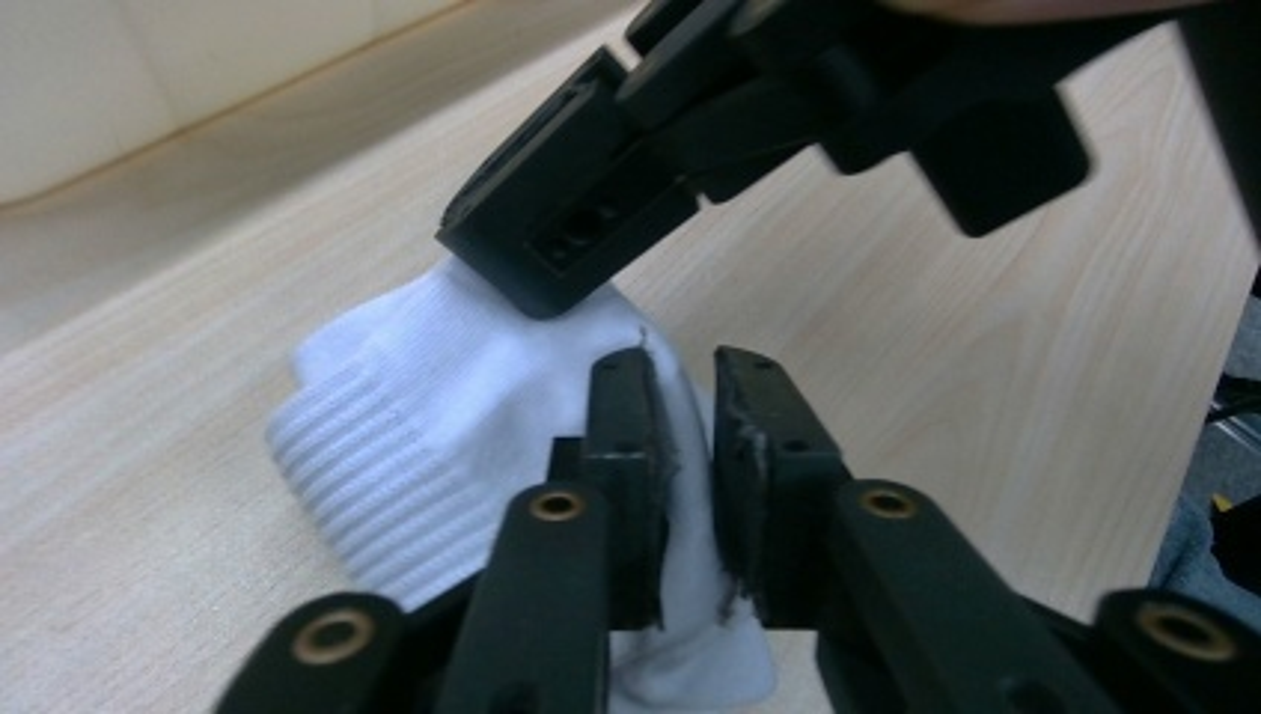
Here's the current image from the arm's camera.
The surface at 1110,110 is 0.0 centimetres above the tabletop.
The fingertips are 4.1 centimetres off the tabletop.
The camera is 14.2 centimetres above the tabletop.
